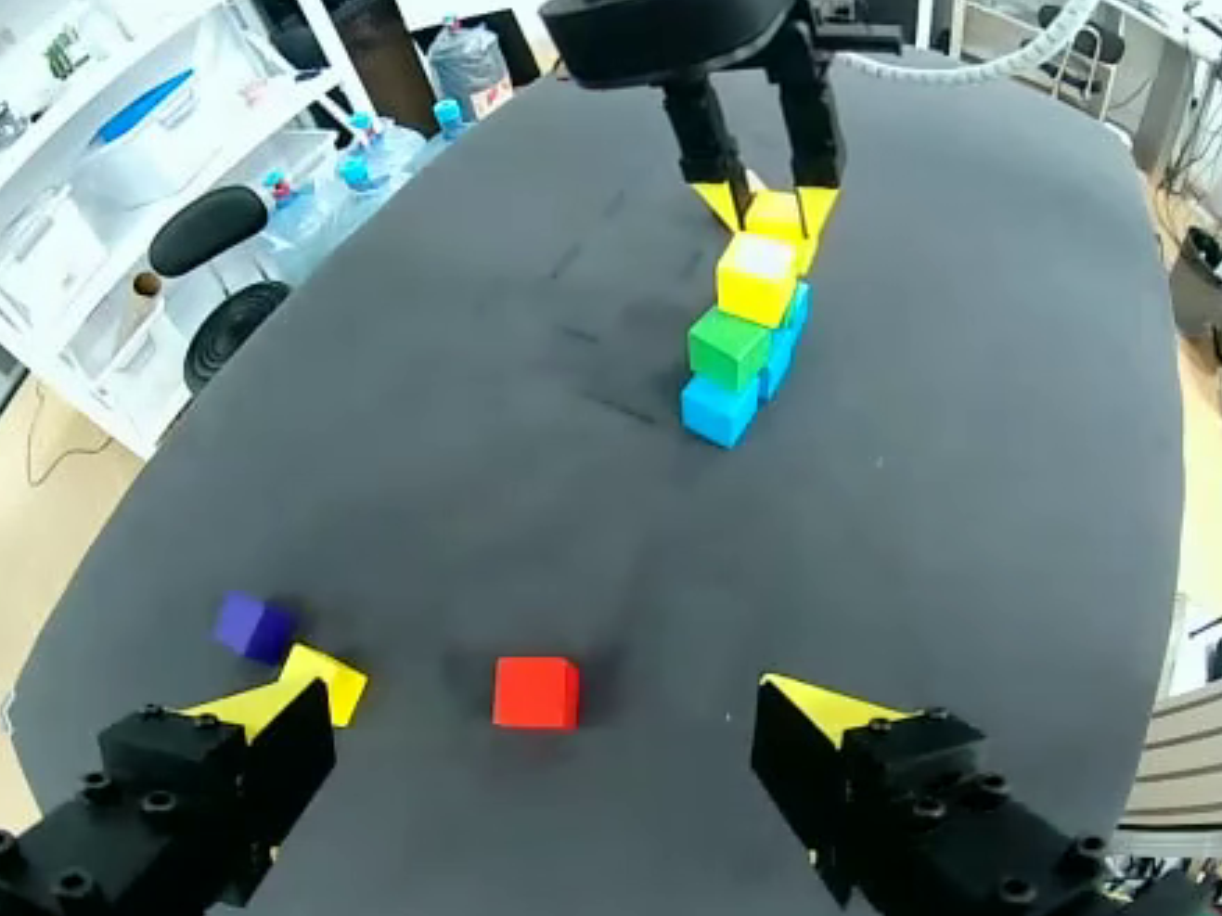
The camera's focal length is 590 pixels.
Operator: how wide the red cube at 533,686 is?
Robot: 34 millimetres
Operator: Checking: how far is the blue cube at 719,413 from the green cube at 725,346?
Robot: 36 millimetres
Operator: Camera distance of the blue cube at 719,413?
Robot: 278 millimetres
